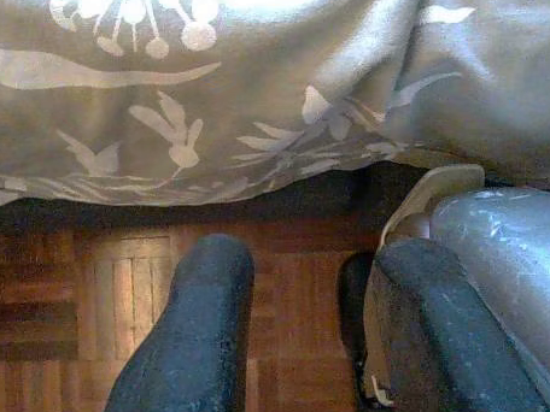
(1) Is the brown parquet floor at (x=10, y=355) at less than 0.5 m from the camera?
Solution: No.
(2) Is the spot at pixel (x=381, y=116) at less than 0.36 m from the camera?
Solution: Yes.
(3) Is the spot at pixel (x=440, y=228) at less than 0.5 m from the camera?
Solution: Yes.
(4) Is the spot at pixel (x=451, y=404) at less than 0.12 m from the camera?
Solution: Yes.
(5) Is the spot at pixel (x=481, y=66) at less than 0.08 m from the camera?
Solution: No.
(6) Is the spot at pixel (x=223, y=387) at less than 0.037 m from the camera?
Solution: No.
